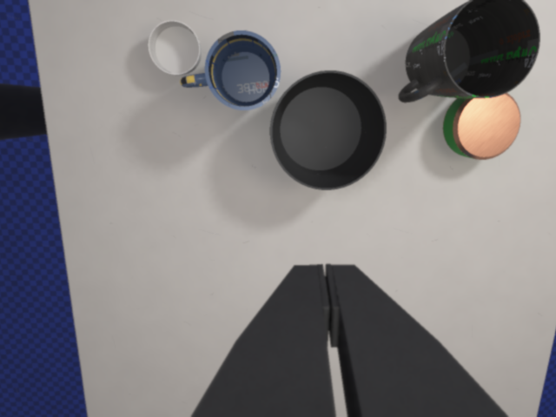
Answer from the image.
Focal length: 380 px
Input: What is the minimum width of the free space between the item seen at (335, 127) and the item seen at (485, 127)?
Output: Approx. 4 inches.
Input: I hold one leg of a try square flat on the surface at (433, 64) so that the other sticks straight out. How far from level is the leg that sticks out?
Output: Approx. 2°.
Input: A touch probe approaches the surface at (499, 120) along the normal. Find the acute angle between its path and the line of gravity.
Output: Approx. 0°.
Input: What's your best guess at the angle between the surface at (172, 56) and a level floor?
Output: Approx. 0°.
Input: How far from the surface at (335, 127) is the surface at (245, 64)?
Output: Approx. 5 inches.
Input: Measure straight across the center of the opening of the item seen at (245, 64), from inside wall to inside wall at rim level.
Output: Approx. 3 inches.
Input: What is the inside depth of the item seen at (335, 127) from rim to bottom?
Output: Approx. 2 inches.
